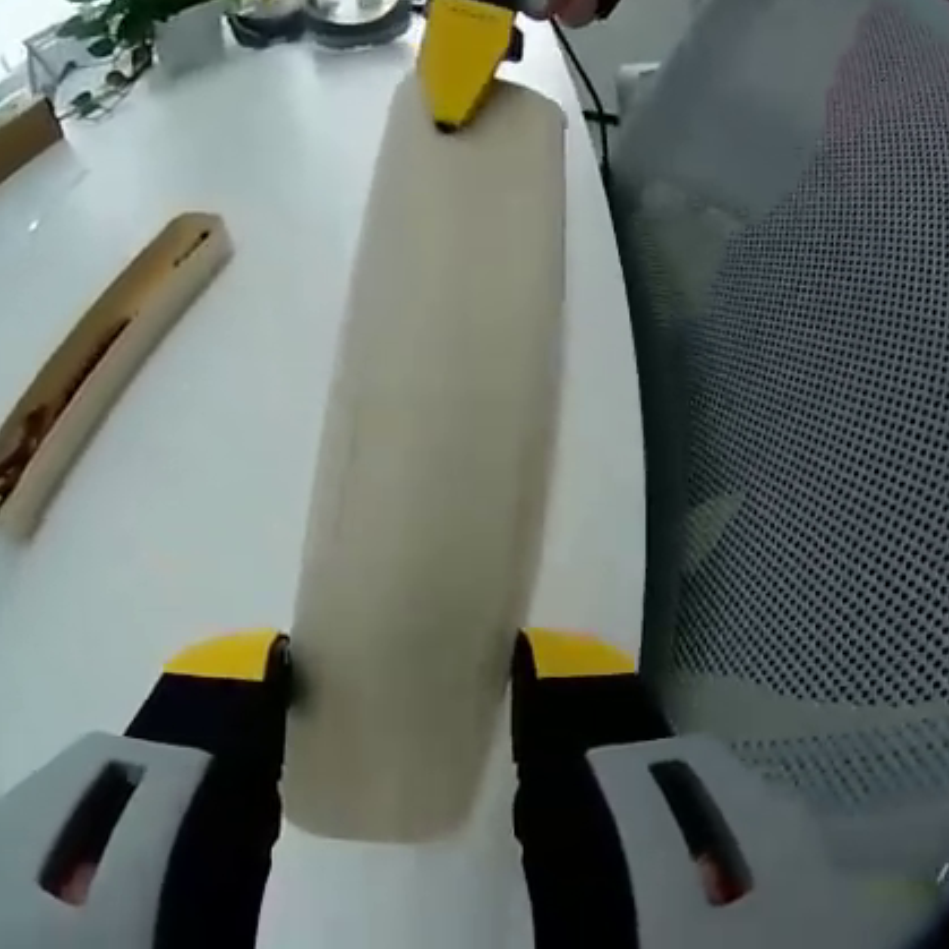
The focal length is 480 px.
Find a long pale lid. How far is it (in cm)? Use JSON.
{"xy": [440, 433], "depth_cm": 10.9}
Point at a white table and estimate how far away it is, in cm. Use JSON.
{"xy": [229, 479], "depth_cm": 20.5}
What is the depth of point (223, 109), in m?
0.471
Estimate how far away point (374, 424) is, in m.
0.110
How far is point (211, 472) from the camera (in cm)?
20.7
